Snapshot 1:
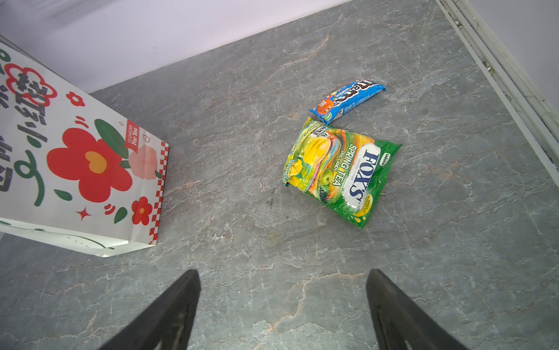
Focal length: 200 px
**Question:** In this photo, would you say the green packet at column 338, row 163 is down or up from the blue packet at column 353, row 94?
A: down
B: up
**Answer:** A

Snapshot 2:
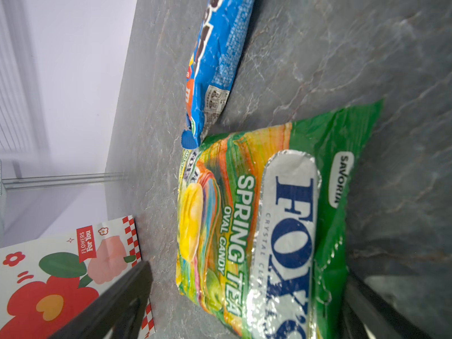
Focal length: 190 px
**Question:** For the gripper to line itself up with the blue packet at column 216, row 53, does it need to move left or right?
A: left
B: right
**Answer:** A

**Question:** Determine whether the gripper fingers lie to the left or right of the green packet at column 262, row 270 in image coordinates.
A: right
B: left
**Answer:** B

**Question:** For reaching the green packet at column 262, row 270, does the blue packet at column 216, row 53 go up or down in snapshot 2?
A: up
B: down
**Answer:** B

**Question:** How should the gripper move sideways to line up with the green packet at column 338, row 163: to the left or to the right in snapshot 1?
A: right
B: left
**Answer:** A

